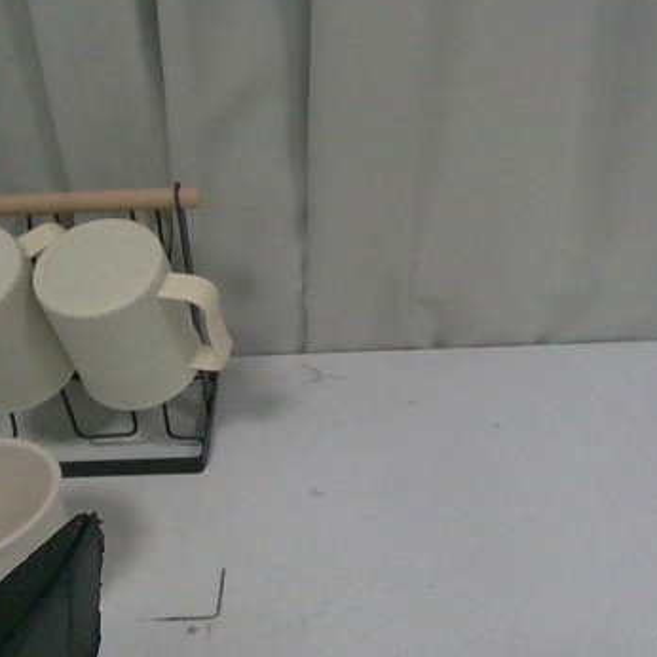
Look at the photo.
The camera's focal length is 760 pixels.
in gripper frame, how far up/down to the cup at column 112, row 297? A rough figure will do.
down: 0.11 metres
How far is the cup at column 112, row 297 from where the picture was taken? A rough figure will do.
approximately 0.41 metres
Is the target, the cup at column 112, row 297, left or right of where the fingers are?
left
